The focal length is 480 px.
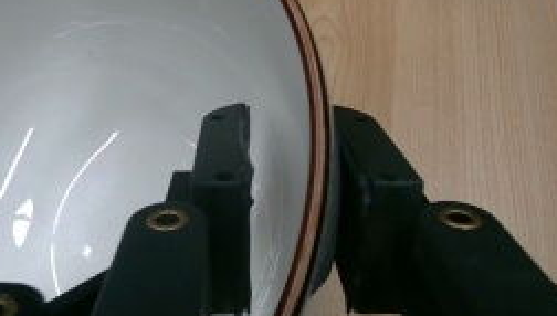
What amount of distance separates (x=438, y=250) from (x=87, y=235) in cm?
14.0

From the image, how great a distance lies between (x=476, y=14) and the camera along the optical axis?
24.7cm

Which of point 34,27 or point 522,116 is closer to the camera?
point 34,27

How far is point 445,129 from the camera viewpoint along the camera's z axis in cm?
21.6

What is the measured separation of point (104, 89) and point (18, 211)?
0.056 metres

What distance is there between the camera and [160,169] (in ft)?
0.556

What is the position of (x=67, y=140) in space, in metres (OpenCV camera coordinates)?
(-0.079, -0.007, 0.176)

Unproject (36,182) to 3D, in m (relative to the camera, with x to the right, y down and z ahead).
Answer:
(-0.091, 0.009, 0.176)

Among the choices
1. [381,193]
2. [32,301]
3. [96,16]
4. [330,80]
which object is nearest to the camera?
[32,301]

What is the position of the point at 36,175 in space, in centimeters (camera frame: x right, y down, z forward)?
(-9.1, 0.7, 17.6)

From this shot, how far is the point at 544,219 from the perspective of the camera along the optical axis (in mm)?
194

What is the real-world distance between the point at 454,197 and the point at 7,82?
177mm

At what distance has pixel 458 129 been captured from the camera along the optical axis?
21.5 cm

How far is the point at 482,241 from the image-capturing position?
7.1 cm

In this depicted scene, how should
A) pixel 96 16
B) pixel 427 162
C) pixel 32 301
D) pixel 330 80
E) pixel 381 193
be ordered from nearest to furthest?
pixel 32 301, pixel 381 193, pixel 96 16, pixel 427 162, pixel 330 80

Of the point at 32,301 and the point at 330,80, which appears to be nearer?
the point at 32,301

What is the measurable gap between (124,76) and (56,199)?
5.4cm

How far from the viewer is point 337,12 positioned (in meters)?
0.252

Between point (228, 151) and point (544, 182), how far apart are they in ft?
0.539

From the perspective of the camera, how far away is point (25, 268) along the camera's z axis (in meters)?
0.171

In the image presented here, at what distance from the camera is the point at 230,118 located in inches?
4.03

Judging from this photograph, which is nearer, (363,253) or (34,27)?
(363,253)

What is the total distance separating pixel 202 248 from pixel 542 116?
198mm
